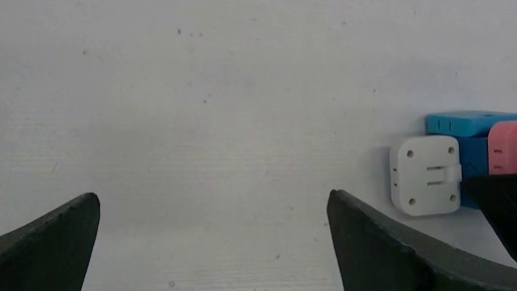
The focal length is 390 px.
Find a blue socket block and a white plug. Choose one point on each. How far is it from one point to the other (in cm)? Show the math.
Blue socket block: pixel (457, 123), depth ≈ 32.9 cm
White plug: pixel (424, 164), depth ≈ 33.2 cm
Offset in the image plane ≈ 4.4 cm
Depth offset = 33.2 - 32.9 = 0.3 cm
Straight-line distance = √(offset in the image plane² + depth offset²) = √(4.4² + 0.3²) = 4.4 cm
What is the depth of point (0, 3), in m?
0.295
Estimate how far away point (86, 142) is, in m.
0.292
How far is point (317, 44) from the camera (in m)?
0.359
